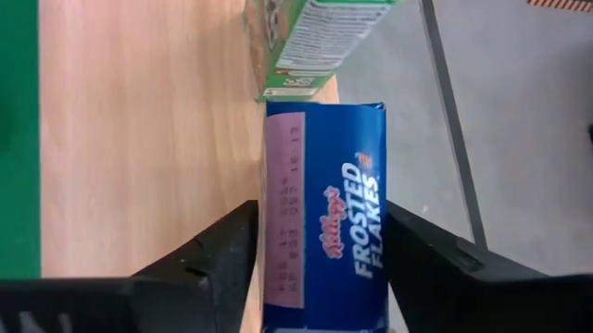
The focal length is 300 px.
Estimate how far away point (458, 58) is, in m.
1.61
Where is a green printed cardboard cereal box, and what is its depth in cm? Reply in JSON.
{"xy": [306, 32], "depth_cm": 12.7}
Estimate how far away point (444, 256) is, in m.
0.07
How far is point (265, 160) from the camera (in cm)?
9.3
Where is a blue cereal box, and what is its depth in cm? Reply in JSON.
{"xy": [324, 171], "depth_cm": 8.5}
